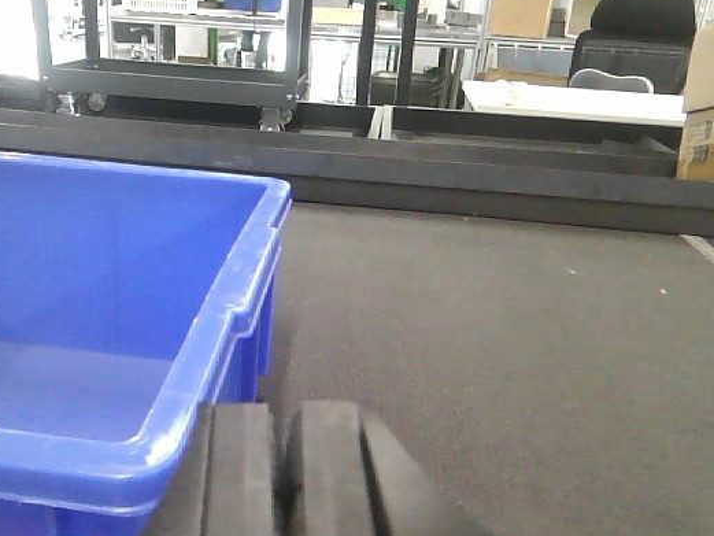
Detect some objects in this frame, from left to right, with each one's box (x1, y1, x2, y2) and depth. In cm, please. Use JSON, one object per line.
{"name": "cardboard box", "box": [677, 108, 714, 181], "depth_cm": 110.0}
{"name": "cardboard box", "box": [684, 23, 714, 112], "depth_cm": 110.0}

